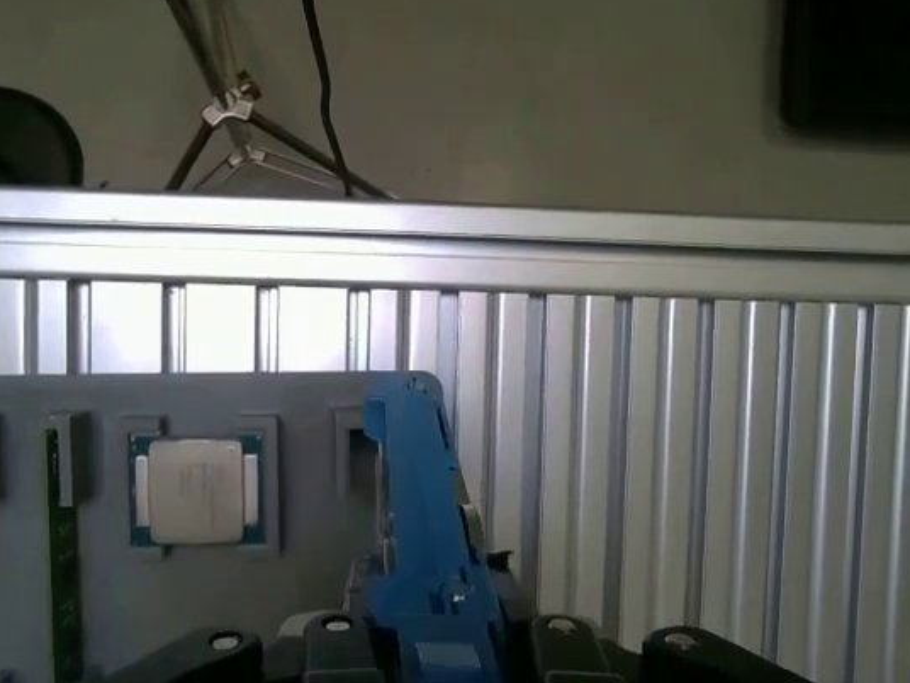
<question>Depth of the square white-topped chip from the viewer? Give it in inches.</question>
<answer>10.6</answer>
<question>More than 3.2 inches wide: is that true of the square white-topped chip? Answer yes or no.</question>
<answer>no</answer>
